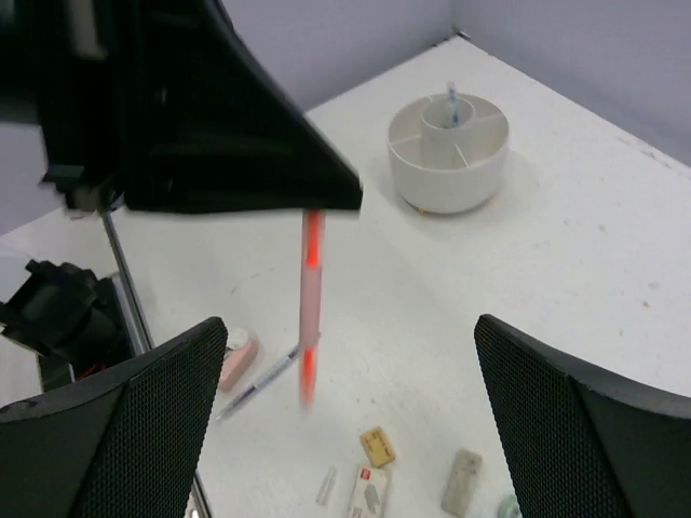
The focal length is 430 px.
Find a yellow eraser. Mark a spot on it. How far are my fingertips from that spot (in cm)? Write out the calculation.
Where the fingertips would meet: pixel (350, 316), depth ≈ 14.9 cm
Yellow eraser: pixel (375, 442), depth ≈ 40.7 cm
Ahead = object depth - fingertip depth = 40.7 - 14.9 = 25.8 cm
Right of the fingertips ≈ 2.2 cm
Down from the fingertips ≈ 15.3 cm
Straight-line distance = √(ahead² + right² + down²) = √(25.8² + 2.2² + 15.3²) = 30.1 cm
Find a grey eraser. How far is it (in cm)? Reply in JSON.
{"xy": [457, 496], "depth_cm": 37.3}
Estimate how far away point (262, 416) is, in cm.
44.9
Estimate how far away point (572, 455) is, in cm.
8.3
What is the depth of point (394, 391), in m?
0.443
